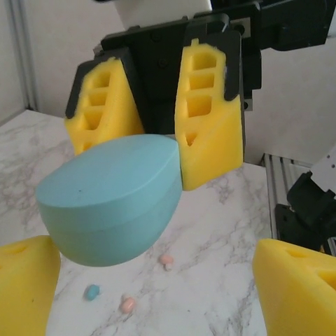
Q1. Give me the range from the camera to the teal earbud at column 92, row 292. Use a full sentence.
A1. The distance between the lens and the teal earbud at column 92, row 292 is 0.385 m.

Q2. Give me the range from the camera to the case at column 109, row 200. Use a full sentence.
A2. The distance between the lens and the case at column 109, row 200 is 0.071 m.

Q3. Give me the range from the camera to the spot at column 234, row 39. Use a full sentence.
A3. The distance between the lens and the spot at column 234, row 39 is 0.123 m.

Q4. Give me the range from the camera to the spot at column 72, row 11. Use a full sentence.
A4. The distance between the lens and the spot at column 72, row 11 is 0.693 m.

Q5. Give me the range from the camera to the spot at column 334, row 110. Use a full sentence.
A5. The distance between the lens and the spot at column 334, row 110 is 0.688 m.

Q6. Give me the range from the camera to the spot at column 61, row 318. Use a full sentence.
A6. The distance between the lens and the spot at column 61, row 318 is 0.363 m.

